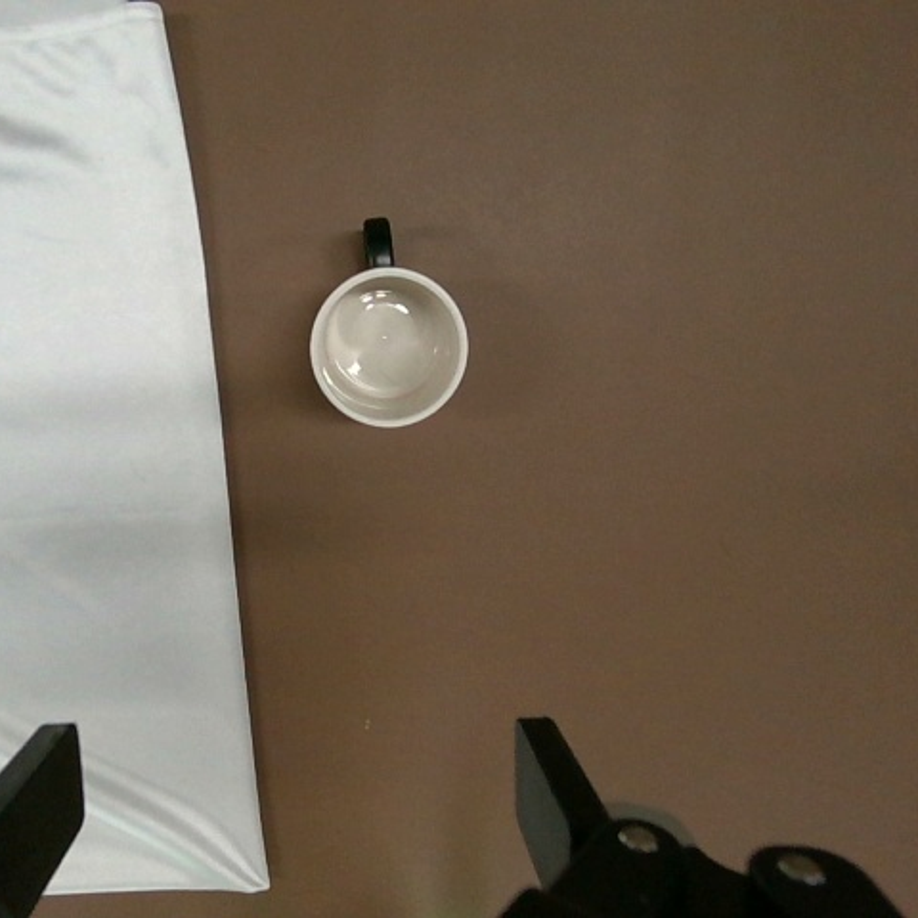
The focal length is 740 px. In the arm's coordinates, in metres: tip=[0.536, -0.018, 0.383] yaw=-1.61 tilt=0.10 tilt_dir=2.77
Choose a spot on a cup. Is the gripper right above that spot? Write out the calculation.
Cup: at (389, 335)
Going straight down, the gripper lands at: (346, 431)
Offset right in the image: about 0.031 m
Offset up in the image: about 0.069 m
Image right, in the arm's axes = (cos(yaw), sin(yaw)) = (cos(-1.61), sin(-1.61)) = (-0.039, -0.999)
Image up, in the arm's axes = (-sin(yaw), cos(yaw)) = (0.999, -0.039)
Move = offset right * image right + offset up * image up = 0.031 * (-0.039, -0.999) + 0.069 * (0.999, -0.039) = (0.068, -0.034) m
Target = tip + move = (0.536, -0.018) + (0.068, -0.034) = (0.604, -0.052) m
Length of the move = sqrt(0.068^2 + (-0.034)^2) = 0.076 m
Lined up (within 0.02 m)? 0.076 >= 0.02, so no
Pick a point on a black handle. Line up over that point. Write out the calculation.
Black handle: at (375, 230)
Going straight down, the gripper lands at: (346, 431)
Offset right in the image: about 0.021 m
Offset up in the image: about 0.137 m
Image right, in the arm's axes = (cos(yaw), sin(yaw)) = (cos(-1.61), sin(-1.61)) = (-0.039, -0.999)
Image up, in the arm's axes = (-sin(yaw), cos(yaw)) = (0.999, -0.039)
Move = offset right * image right + offset up * image up = 0.021 * (-0.039, -0.999) + 0.137 * (0.999, -0.039) = (0.136, -0.026) m
Target = tip + move = (0.536, -0.018) + (0.136, -0.026) = (0.672, -0.044) m
Length of the move = sqrt(0.136^2 + (-0.026)^2) = 0.138 m
Lined up to begin with (within 0.02 m)? 0.138 >= 0.02, so no
